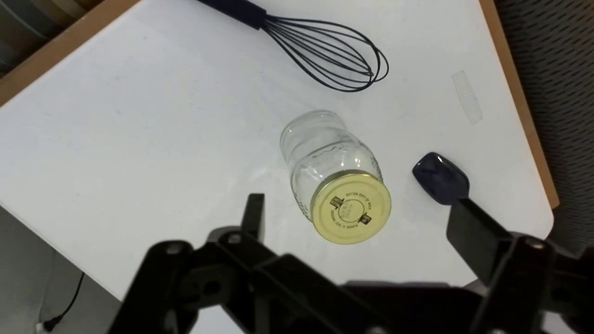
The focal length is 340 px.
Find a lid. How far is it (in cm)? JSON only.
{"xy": [351, 201], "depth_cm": 27.4}
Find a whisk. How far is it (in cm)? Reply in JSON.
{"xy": [312, 40], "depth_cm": 38.5}
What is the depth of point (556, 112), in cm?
48.9
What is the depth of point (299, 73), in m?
0.40
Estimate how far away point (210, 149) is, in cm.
42.7
